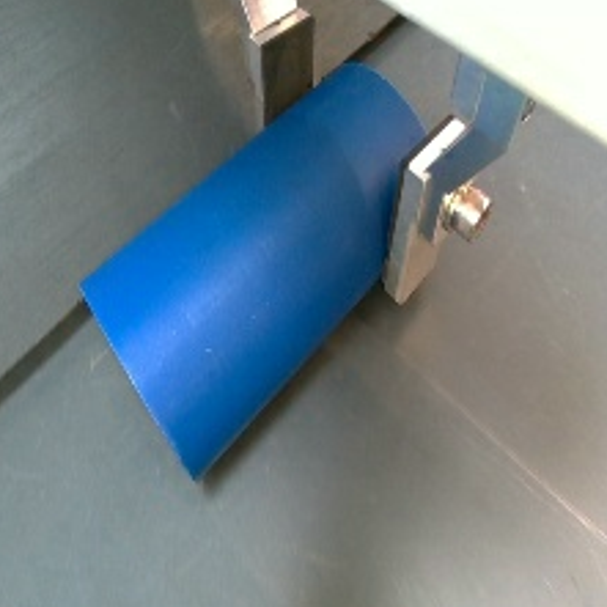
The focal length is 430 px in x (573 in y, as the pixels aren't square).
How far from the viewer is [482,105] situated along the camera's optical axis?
10.4 centimetres

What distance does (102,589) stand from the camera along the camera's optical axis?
0.114 meters

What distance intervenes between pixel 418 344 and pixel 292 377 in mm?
41

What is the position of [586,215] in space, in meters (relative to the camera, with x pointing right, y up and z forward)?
(0.106, 0.025, 0.157)

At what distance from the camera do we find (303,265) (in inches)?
5.21

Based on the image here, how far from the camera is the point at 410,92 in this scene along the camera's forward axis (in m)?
0.193

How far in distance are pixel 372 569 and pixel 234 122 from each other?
0.421ft

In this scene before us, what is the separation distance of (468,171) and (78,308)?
0.132 m

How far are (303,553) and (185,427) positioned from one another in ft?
0.134

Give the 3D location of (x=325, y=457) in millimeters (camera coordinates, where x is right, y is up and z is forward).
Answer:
(6, -33, 125)

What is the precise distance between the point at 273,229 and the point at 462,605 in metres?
0.092

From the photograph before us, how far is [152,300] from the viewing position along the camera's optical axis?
0.396 ft

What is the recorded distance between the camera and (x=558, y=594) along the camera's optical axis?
106mm

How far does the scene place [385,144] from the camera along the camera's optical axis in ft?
0.479

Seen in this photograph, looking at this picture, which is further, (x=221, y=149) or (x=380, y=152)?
(x=221, y=149)

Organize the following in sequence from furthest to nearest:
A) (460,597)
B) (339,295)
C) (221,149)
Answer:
(221,149) → (339,295) → (460,597)

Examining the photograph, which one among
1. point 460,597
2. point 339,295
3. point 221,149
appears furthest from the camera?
point 221,149

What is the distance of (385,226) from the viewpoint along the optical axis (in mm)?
147

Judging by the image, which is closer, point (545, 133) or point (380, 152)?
point (380, 152)

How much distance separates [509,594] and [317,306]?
0.078 metres

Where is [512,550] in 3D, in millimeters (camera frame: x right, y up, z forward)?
(55, -48, 111)

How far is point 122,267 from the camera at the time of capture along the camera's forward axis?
0.128 m

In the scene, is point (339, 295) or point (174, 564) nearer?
point (174, 564)
